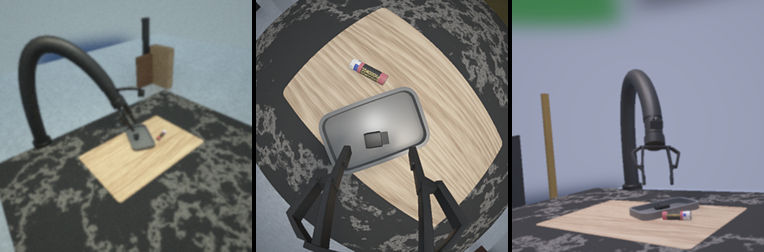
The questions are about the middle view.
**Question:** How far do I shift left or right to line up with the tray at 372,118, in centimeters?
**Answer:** 1.7cm to the left

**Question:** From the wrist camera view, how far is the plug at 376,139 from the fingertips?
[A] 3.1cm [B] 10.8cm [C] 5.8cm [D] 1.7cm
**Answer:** C

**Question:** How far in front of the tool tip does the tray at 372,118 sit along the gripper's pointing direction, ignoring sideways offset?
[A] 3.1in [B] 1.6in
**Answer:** A

